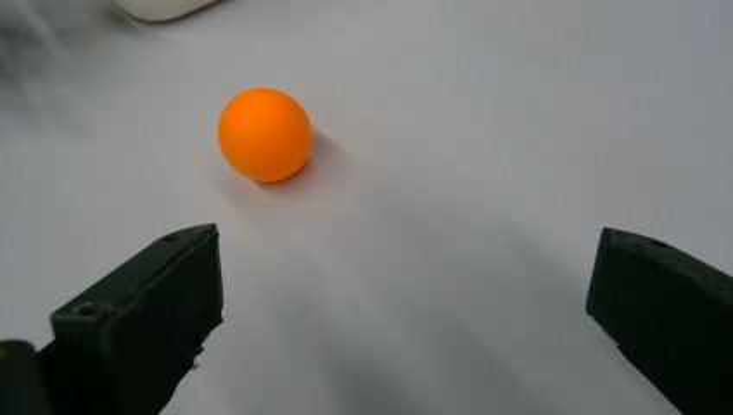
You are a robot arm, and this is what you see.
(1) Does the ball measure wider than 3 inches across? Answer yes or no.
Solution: no
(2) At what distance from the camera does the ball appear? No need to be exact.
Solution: The depth is 6 inches.
